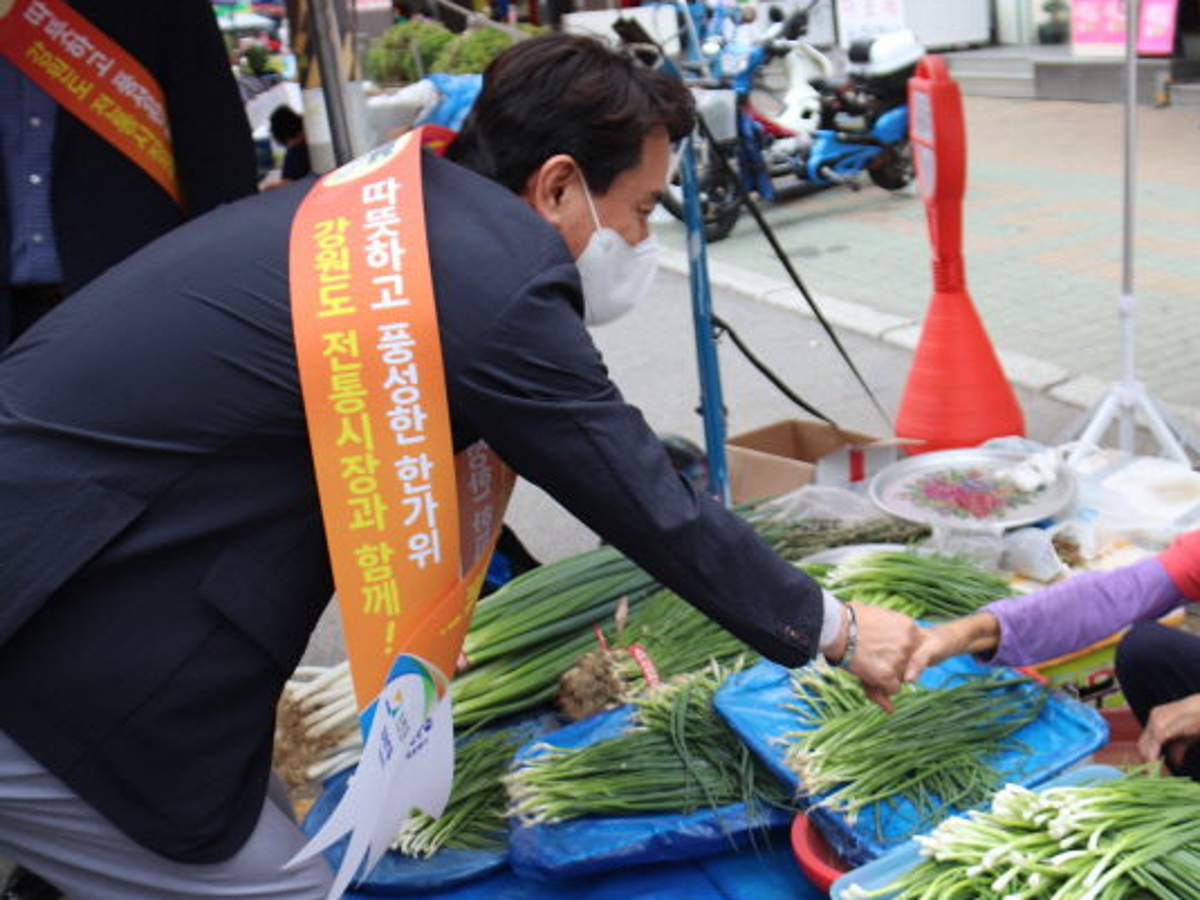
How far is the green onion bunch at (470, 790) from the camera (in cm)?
241.0
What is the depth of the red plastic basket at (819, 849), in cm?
209.4
